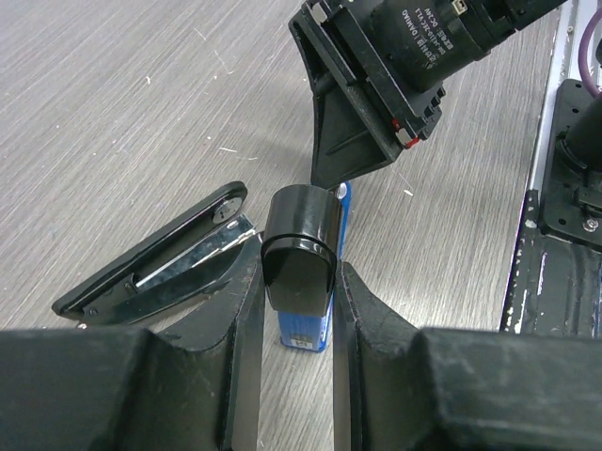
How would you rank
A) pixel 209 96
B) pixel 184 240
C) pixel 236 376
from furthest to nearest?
pixel 209 96
pixel 184 240
pixel 236 376

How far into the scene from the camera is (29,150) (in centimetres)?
34.7

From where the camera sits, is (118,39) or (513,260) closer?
(513,260)

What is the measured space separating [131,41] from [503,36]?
0.408 meters

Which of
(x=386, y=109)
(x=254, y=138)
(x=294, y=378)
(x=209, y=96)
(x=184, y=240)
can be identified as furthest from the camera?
(x=209, y=96)

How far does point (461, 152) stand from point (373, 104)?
171 millimetres

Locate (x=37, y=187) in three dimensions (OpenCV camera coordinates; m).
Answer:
(-0.236, -0.036, 0.327)

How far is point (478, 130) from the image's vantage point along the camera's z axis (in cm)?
36.3

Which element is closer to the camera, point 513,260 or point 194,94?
point 513,260

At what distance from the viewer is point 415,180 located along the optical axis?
332mm

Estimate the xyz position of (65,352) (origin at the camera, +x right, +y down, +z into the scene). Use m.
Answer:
(-0.021, 0.011, 0.033)

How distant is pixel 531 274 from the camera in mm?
288

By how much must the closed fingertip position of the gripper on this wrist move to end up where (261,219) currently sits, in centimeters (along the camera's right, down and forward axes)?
(-3.2, -2.4, 16.3)

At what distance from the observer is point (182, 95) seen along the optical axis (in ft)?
1.261

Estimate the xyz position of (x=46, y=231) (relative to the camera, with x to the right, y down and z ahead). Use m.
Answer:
(-0.213, 0.004, 0.305)

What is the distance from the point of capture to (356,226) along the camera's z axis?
309mm

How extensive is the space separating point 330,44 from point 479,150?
0.218m

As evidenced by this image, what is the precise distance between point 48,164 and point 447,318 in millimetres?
371

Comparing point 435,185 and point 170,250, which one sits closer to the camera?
point 170,250

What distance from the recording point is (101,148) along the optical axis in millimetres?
349

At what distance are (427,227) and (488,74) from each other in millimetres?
218

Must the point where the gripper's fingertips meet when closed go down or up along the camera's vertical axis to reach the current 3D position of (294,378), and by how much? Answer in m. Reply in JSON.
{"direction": "down", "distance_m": 0.086}

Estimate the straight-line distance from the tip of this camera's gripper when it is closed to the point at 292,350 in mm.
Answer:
132

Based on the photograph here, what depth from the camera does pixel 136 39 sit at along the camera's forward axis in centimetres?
42.9

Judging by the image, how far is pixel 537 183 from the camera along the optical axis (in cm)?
33.1

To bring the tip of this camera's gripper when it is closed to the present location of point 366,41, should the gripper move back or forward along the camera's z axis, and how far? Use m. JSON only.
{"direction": "forward", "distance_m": 0.040}

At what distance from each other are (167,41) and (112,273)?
307mm
